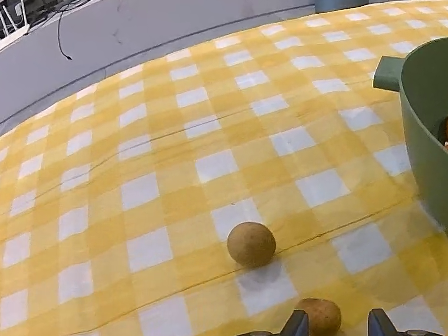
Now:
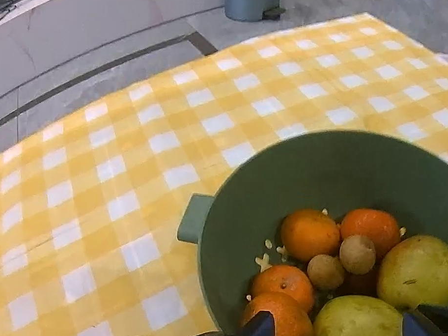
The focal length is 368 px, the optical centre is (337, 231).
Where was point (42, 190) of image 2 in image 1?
[170, 94]
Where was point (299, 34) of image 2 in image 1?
[417, 3]
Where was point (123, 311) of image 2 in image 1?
[273, 188]
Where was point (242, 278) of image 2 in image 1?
hidden
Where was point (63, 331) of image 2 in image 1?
[191, 207]
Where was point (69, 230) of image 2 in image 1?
[205, 122]
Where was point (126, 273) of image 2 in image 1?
[275, 157]
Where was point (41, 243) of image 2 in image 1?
[169, 133]
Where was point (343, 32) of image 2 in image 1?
out of view
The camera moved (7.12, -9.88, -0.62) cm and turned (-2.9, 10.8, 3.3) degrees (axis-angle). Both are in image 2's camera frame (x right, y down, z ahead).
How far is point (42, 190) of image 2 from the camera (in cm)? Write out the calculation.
Match in image 1: (170, 94)
Lens distortion: too large to triangulate
Estimated depth ≈ 28.6 cm
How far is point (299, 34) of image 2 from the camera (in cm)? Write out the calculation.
Match in image 1: (417, 3)
Lens distortion: too large to triangulate
Estimated depth ≈ 50.6 cm
